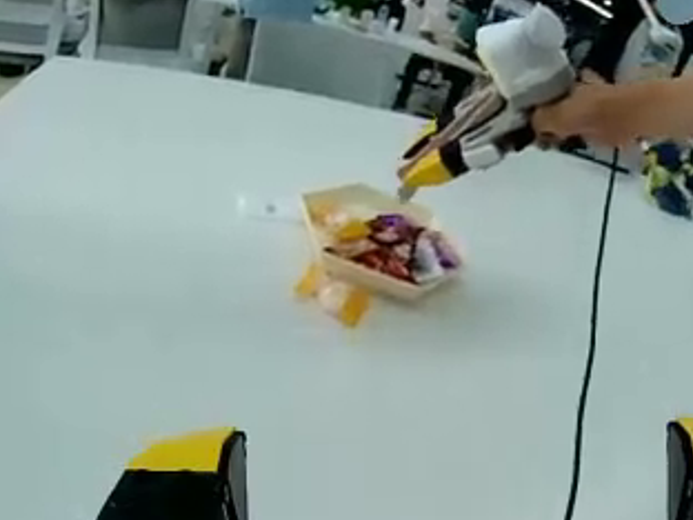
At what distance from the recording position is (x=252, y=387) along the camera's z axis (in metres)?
0.36

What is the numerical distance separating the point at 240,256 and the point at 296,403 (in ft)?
0.63

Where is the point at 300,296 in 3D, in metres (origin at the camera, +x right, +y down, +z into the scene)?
(-0.046, 0.036, 0.468)

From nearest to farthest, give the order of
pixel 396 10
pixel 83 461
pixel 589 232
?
1. pixel 83 461
2. pixel 589 232
3. pixel 396 10

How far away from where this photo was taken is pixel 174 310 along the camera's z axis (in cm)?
40.3

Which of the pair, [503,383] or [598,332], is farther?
[598,332]

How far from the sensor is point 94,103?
0.71 metres

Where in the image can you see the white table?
[36,307]

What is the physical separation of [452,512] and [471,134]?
31.8 cm

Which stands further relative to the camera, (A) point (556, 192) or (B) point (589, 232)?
(A) point (556, 192)

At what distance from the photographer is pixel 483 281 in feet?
1.92

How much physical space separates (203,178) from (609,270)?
2.179ft

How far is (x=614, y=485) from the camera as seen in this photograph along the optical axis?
0.33 metres

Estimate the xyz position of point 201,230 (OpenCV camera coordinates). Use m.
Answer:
(-0.165, -0.030, 0.513)

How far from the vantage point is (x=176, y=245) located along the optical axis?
0.48 m

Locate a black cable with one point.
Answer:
(587, 376)

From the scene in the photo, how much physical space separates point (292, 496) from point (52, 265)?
0.30 metres

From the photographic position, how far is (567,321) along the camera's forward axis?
55.2 centimetres

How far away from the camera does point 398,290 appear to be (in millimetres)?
488

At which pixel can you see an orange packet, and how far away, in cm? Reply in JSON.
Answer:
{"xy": [332, 298], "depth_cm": 46.8}
